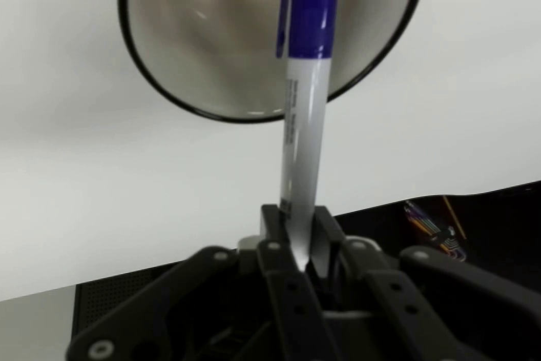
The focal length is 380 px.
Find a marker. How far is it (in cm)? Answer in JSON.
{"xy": [300, 177], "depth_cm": 14.7}
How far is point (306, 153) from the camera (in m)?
0.14
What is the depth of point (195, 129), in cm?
28.9
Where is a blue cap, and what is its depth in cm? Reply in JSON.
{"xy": [310, 42], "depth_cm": 12.7}
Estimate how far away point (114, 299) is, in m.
0.81
